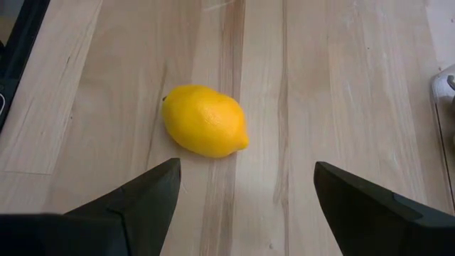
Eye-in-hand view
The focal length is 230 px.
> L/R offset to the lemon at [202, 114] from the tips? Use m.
0.028 left
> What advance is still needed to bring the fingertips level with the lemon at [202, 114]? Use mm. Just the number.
54
